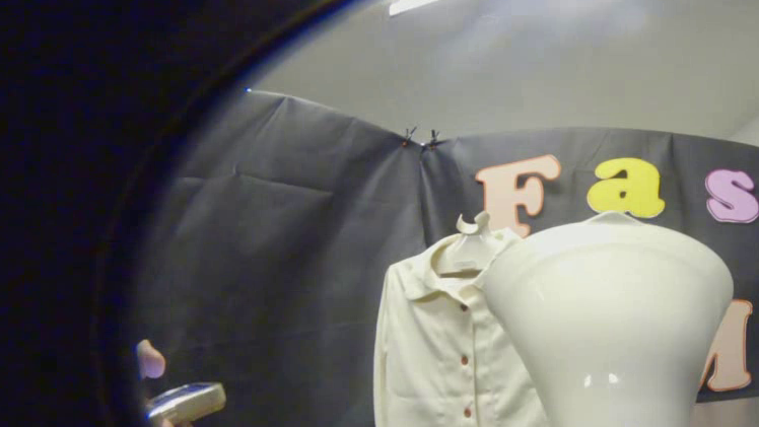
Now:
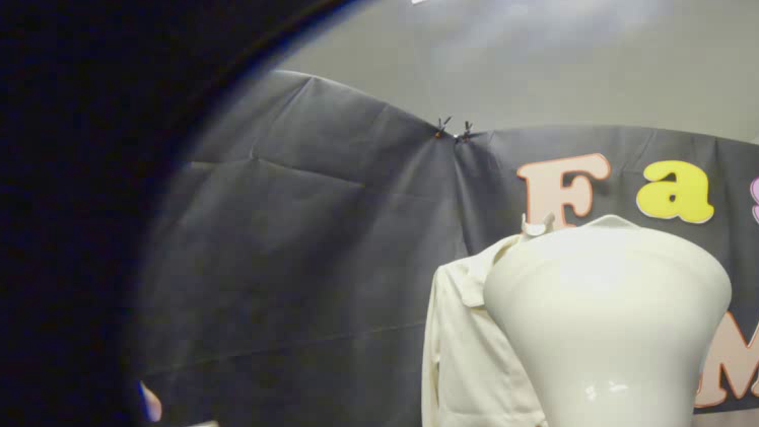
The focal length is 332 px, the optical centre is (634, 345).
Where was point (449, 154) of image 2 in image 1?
[415, 162]
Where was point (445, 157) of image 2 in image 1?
[412, 165]
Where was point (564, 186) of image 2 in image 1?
[518, 187]
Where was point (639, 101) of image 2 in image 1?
[612, 103]
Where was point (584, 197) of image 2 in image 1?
[536, 197]
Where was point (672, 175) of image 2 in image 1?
[623, 173]
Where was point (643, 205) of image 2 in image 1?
[594, 202]
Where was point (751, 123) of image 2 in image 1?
[726, 121]
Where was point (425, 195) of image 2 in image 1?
[391, 200]
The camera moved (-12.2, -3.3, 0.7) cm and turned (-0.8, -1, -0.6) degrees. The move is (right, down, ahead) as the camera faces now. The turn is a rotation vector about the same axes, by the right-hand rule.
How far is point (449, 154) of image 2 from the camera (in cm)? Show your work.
Same point in image 1: (415, 162)
Lens distortion: too large to triangulate
Estimated depth ≈ 72.7 cm
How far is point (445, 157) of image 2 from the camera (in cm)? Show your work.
Same point in image 1: (412, 165)
Lens distortion: too large to triangulate
Estimated depth ≈ 71.6 cm
